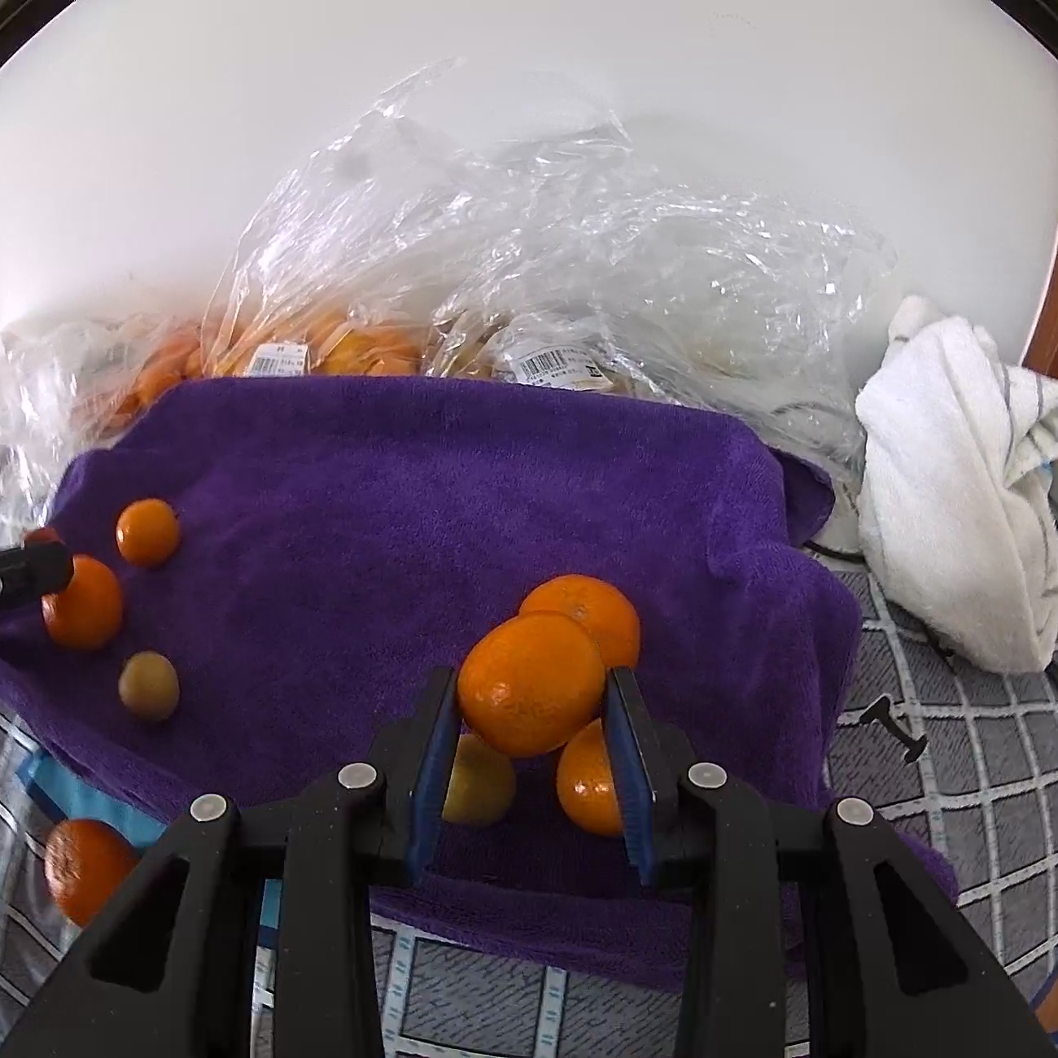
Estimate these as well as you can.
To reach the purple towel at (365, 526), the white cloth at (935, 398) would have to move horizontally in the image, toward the left.
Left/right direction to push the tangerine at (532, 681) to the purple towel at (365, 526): left.
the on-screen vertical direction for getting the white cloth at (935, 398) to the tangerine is down
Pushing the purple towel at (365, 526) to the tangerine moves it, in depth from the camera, closer
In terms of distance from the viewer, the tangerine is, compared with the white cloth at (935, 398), closer.
